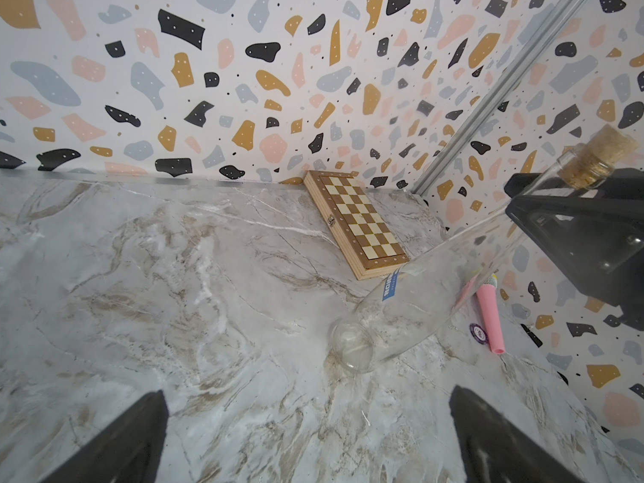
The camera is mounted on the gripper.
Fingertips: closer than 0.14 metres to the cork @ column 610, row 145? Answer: nope
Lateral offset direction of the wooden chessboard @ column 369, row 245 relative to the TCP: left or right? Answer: Relative to my fingers, the wooden chessboard @ column 369, row 245 is on my right.
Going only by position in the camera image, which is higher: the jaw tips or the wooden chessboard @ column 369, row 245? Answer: The wooden chessboard @ column 369, row 245 is higher in the camera image.
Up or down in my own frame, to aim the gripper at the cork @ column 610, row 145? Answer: For pointing at the cork @ column 610, row 145, the required vertical shift in the gripper frame is up.
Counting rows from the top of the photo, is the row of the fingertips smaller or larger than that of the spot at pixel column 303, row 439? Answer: The row number is smaller for the fingertips.
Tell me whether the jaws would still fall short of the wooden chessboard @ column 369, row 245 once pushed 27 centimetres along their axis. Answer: yep
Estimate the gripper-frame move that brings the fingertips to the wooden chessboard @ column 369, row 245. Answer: In the end effector's own frame, reaching the wooden chessboard @ column 369, row 245 takes a move of 0.112 metres to the right, 0.155 metres down and 0.405 metres forward.
